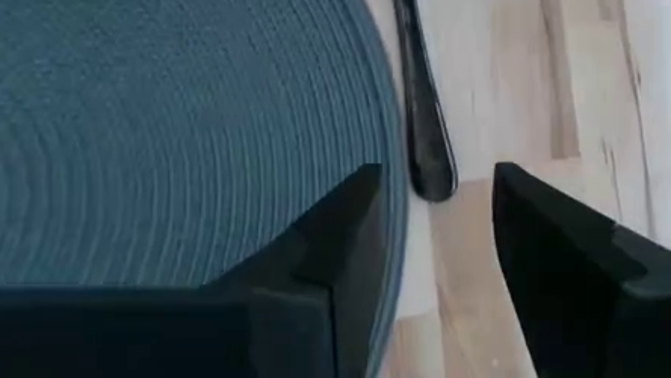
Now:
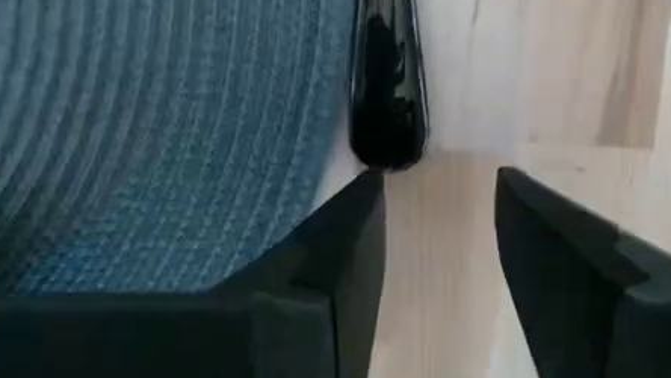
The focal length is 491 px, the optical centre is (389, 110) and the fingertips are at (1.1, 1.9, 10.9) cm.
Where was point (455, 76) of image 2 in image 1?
[468, 140]
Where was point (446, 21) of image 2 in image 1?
[457, 110]
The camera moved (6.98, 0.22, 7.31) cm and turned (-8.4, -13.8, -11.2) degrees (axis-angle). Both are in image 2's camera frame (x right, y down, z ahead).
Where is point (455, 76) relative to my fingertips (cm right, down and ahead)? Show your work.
In image 1: (468, 140)
Lens distortion: small
With the camera's turn undone = (468, 140) rotated by (8.4, 13.8, 11.2) degrees = (595, 96)
Parallax in x = 595 - 455 = 140 px
Pixels from centre = 595 - 389 = 206 px
Depth = (focal length · move right - pixels from centre · move ahead) / parallax = (491 · 6.98 - 206 · 7.31) / 140 = (3427.18 - 1505.86) / 140 = 1921.32 / 140 = 13.7 cm
Right of the camera = (x - centre x) · depth / focal length = (455 - 389) · 13.7 / 491 = 1.8 cm
Down from the camera = (y - centre y) · depth / focal length = (76 - 110) · 13.7 / 491 = -0.9 cm
Offset = (right, down, depth) - fingertips = (1.8, -0.9, 13.7) - (1.1, 1.9, 10.9) = (0.7, -2.8, 2.8) cm
Would closing now pinch that exact spot? no
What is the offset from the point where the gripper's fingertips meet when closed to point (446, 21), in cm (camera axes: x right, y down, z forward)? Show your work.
In image 1: (457, 110)
Lens distortion: small
With the camera's turn undone = (457, 110) rotated by (8.4, 13.8, 11.2) degrees = (591, 62)
Parallax in x = 591 - 446 = 145 px
Pixels from centre = 591 - 389 = 202 px
Depth = (focal length · move right - pixels from centre · move ahead) / parallax = (491 · 6.98 - 202 · 7.31) / 145 = (3427.18 - 1476.62) / 145 = 1950.56 / 145 = 13.5 cm
Right of the camera = (x - centre x) · depth / focal length = (446 - 389) · 13.5 / 491 = 1.6 cm
Down from the camera = (y - centre y) · depth / focal length = (21 - 110) · 13.5 / 491 = -2.4 cm
Offset = (right, down, depth) - fingertips = (1.6, -2.4, 13.5) - (1.1, 1.9, 10.9) = (0.5, -4.3, 2.6) cm
Would closing now pinch that exact spot? no
